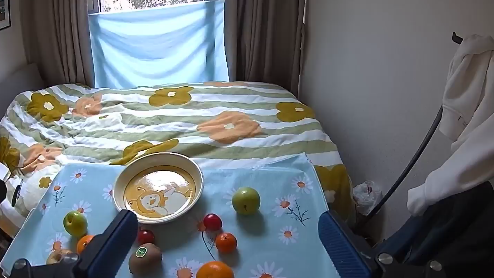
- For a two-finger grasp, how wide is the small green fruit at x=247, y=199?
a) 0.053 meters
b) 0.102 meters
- a
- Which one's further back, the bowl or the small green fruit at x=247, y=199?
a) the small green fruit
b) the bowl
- b
